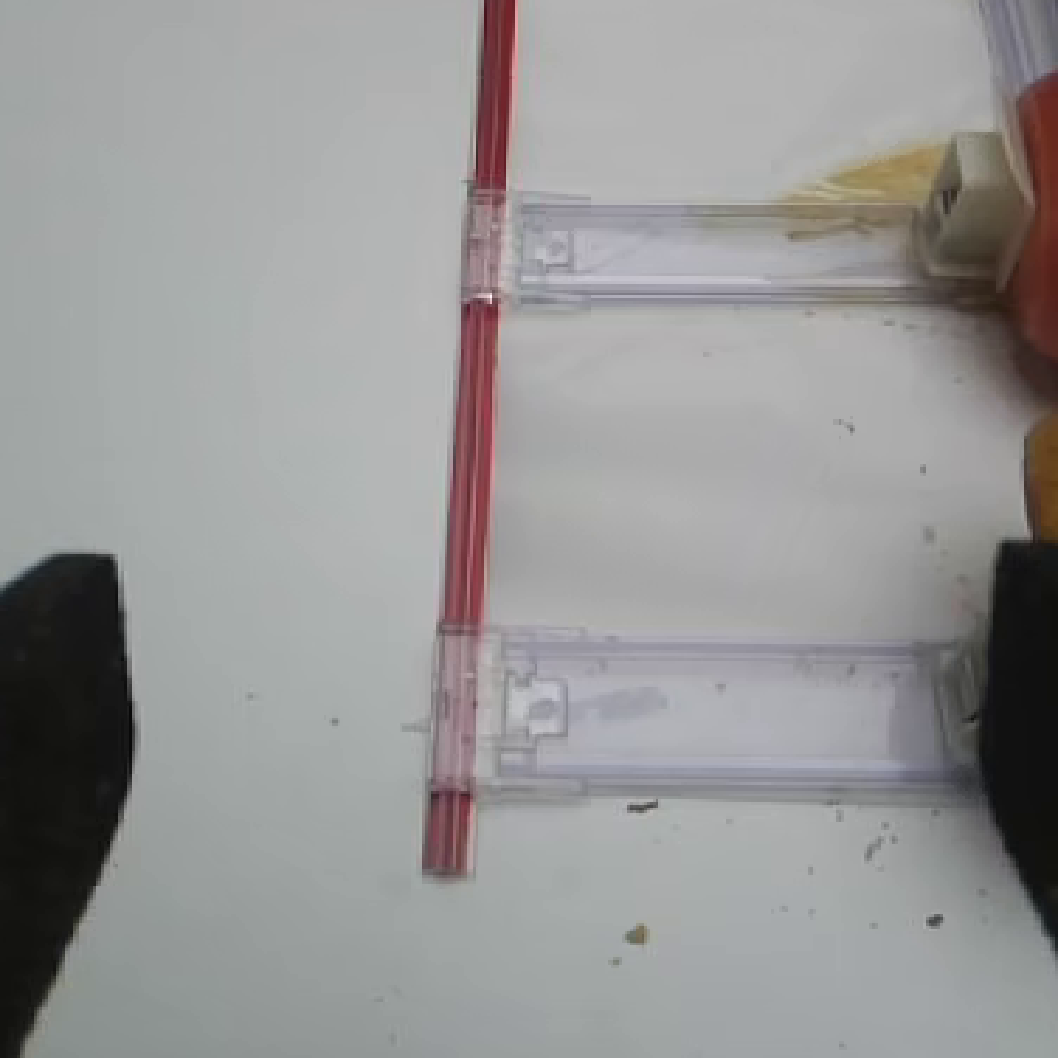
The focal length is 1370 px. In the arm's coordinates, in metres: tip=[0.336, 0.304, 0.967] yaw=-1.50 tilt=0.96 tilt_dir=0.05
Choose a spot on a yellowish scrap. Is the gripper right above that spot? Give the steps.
Yellowish scrap: pixel (862, 175)
Where the gripper would land: (525, 1006)
Error right in the image ~ 0.103 m
Error up in the image ~ 0.226 m
Image right, in the arm's axes = (cos(yaw), sin(yaw)) = (cos(-1.50), sin(-1.50)) = (0.071, -0.997)
Image up, in the arm's axes = (-sin(yaw), cos(yaw)) = (0.997, 0.071)
Move = error right * image right + error up * image up = 0.103 * (0.071, -0.997) + 0.226 * (0.997, 0.071) = (0.233, -0.087) m
Goal = tip + move = (0.336, 0.304) + (0.233, -0.087) = (0.569, 0.217) m
Distance to move = sqrt(0.233**2 + (-0.087)**2) = 0.249 m
Lined up (within 0.02 m)? 0.249 >= 0.02, so no
